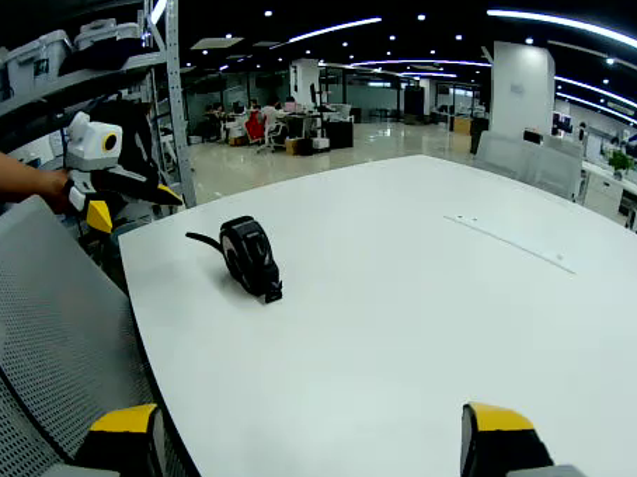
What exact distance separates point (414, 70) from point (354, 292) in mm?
6812

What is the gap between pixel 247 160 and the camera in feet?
15.114

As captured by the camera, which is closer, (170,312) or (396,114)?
(170,312)

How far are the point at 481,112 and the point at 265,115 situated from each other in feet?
14.360

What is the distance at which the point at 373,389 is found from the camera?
0.767 feet

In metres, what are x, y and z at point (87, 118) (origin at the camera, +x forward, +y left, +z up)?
(0.294, 0.316, 0.178)

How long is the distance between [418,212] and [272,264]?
367mm

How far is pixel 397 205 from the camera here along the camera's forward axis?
64.0 cm

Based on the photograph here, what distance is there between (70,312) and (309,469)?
25.0 centimetres

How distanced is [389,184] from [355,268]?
0.443 meters

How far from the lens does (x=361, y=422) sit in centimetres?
20.4

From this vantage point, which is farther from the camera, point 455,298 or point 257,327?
point 455,298

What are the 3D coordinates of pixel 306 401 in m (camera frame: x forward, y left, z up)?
(0.225, 0.010, -0.139)

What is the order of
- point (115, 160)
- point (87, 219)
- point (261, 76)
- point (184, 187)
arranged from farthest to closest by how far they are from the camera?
point (261, 76)
point (184, 187)
point (115, 160)
point (87, 219)

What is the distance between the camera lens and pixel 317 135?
4986 millimetres

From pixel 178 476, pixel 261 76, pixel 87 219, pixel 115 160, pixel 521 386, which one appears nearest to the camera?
pixel 178 476

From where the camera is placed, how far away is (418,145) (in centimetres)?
476.8

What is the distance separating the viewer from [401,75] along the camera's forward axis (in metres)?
5.681

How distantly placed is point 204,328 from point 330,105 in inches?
219.39

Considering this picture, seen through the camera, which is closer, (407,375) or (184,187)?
(407,375)

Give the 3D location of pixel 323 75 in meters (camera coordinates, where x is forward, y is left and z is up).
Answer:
(5.636, -0.116, 3.499)

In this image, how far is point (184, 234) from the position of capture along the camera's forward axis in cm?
54.3

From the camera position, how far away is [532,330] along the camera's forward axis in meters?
0.277
